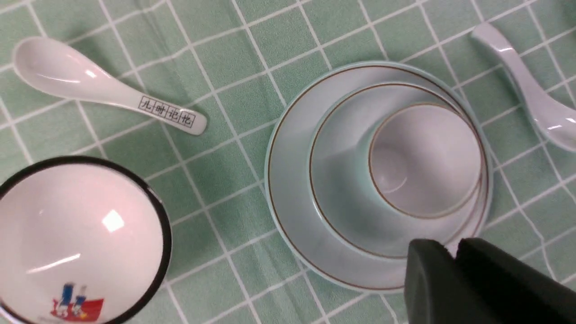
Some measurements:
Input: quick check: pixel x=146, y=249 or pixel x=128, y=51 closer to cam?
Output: Pixel x=146, y=249.
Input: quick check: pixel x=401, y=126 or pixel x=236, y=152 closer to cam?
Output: Pixel x=401, y=126.
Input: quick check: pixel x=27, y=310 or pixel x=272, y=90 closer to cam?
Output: Pixel x=27, y=310.
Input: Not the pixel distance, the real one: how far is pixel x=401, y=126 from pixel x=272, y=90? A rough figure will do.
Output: 112 millimeters.
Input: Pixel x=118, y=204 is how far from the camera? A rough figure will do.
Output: 263 millimeters.
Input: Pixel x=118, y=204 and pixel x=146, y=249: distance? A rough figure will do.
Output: 34 millimeters.
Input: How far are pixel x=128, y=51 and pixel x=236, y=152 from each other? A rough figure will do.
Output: 108 millimeters.
